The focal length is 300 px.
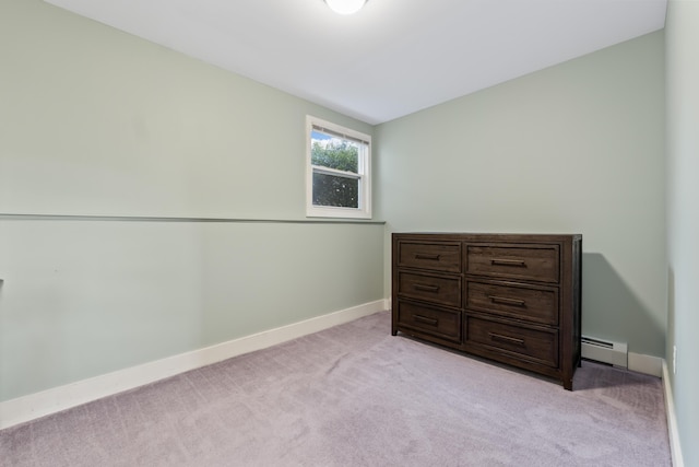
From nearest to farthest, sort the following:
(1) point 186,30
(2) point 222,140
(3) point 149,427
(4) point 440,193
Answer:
(3) point 149,427 → (1) point 186,30 → (2) point 222,140 → (4) point 440,193

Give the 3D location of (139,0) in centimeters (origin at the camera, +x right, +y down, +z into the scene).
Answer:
(-116, -129, 166)

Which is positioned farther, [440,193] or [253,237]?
[440,193]

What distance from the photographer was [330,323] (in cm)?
304

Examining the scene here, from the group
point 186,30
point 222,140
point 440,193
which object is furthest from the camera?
point 440,193

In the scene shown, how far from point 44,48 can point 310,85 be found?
1.70 meters

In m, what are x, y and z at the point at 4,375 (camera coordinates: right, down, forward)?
(-1.78, 0.73, 1.55)

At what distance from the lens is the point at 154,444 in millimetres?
1395

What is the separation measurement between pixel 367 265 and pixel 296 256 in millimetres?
983

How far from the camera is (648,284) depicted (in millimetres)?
2010

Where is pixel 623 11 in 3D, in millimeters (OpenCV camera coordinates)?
(1614, -1308, 1769)

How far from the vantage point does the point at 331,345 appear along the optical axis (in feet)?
8.40

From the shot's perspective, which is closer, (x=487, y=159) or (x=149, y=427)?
(x=149, y=427)

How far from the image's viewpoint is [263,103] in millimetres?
2600

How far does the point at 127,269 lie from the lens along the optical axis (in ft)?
6.26

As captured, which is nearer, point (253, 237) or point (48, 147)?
point (48, 147)

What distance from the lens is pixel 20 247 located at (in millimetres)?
1591

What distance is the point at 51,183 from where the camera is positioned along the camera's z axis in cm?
168

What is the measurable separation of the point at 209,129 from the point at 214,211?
620mm

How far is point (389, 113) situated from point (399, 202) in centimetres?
99

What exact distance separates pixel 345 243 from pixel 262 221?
1.00m

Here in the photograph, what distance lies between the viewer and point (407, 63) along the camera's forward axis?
2.32 metres

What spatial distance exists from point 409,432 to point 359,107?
9.31 ft
